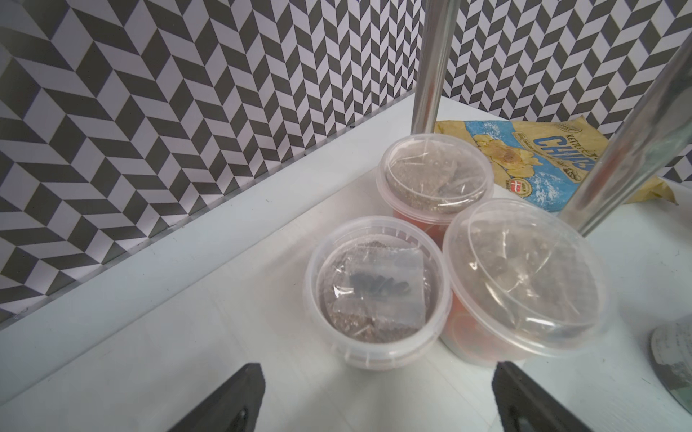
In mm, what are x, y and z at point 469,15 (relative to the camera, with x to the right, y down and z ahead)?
(201, -398, 476)

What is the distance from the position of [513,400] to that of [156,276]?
331 millimetres

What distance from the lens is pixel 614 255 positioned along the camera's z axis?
27.6 centimetres

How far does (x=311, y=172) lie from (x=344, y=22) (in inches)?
8.44

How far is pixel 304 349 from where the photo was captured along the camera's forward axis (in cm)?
15.9

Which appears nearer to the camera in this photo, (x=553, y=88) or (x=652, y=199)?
(x=652, y=199)

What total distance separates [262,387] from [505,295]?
109 mm

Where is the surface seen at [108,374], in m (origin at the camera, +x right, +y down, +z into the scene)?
(-0.161, 0.084, 0.150)

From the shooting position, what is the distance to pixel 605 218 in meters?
0.182

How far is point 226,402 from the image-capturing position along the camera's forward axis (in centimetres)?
7.3

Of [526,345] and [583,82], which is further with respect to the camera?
[583,82]

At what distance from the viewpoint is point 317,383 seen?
147 mm

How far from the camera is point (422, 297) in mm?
118

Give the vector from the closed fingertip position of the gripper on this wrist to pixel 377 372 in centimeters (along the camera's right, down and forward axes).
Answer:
(0.7, 3.2, 5.6)

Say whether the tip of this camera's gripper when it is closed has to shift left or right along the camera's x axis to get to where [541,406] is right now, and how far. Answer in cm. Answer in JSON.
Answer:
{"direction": "right", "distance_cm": 4.7}

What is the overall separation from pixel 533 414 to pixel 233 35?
1.221 feet

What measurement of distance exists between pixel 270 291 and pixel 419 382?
4.66 inches

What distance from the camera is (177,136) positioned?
271 millimetres

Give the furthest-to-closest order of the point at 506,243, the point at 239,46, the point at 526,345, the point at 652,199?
the point at 652,199, the point at 239,46, the point at 506,243, the point at 526,345

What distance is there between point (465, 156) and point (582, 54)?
42.7 cm

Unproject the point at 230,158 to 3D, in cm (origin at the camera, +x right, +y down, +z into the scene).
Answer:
(-18.2, -9.1, 32.5)

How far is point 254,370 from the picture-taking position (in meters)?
0.089

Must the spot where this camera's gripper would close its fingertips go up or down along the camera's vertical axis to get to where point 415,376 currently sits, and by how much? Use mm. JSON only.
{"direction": "down", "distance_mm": 33}

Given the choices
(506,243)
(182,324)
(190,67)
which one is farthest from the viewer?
(190,67)

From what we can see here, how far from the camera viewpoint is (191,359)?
155 millimetres

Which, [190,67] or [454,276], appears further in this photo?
[190,67]

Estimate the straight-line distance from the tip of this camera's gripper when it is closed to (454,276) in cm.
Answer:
5.8
